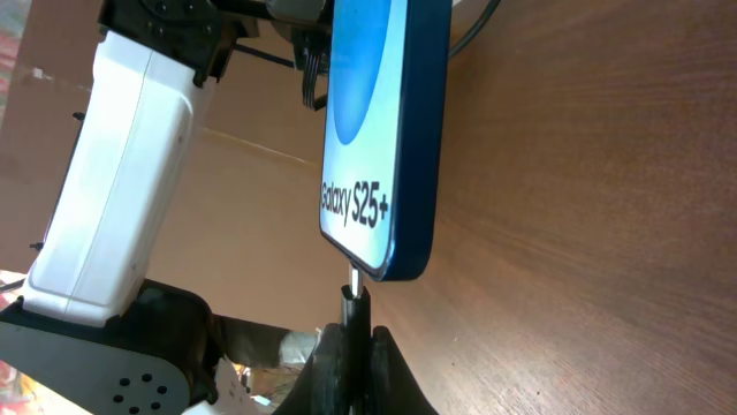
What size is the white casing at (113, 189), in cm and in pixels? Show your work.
Actual size ≈ 17.2 cm
Edges: (70, 321), (159, 54)
Size in pixels = √((159 - 70)² + (321 - 54)²) = 281 px
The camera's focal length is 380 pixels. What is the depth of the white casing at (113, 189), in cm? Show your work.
Distance from the camera = focal length · actual size / size in pixels = 380 · 17.2 / 281 = 23.3 cm
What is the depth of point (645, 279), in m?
0.27
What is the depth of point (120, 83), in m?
0.21
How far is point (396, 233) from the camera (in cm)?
6.1
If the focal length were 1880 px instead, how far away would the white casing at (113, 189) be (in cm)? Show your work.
Distance from the camera = focal length · actual size / size in pixels = 1880 · 17.2 / 281 = 115.1 cm
